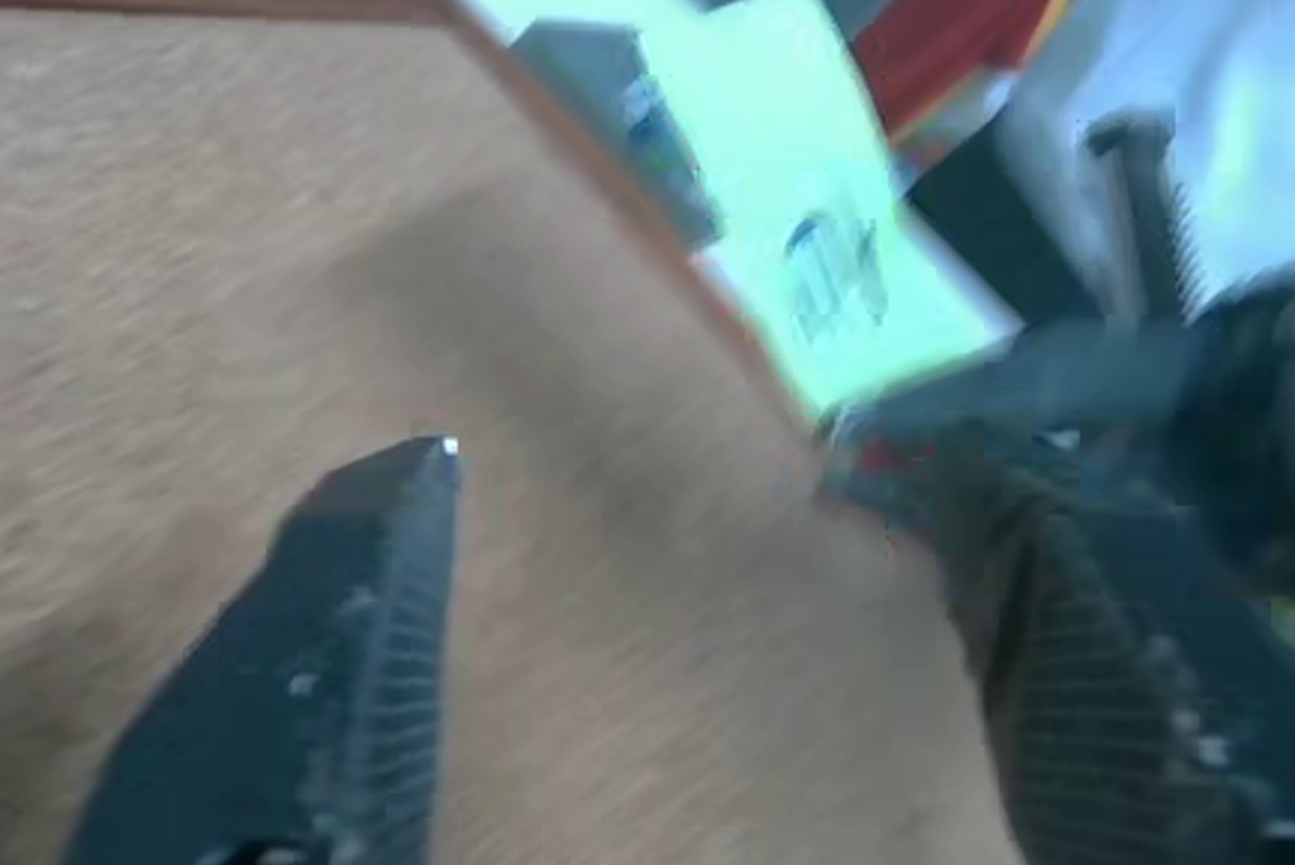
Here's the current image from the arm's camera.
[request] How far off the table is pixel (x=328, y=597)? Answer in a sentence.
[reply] Its height is 0.059 metres.
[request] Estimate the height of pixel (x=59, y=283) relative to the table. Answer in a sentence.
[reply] It's 0.000 metres up.
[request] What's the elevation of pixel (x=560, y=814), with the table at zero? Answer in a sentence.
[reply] It's 0.000 metres up.
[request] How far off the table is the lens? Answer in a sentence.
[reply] The camera is at 0.111 metres.
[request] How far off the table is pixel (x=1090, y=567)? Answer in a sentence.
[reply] It's 0.091 metres up.
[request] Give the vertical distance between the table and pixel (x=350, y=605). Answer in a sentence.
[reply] Its height is 0.060 metres.
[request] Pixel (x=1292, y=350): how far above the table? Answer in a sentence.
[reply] It's 0.103 metres up.
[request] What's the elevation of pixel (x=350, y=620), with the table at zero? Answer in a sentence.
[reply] It's 0.060 metres up.
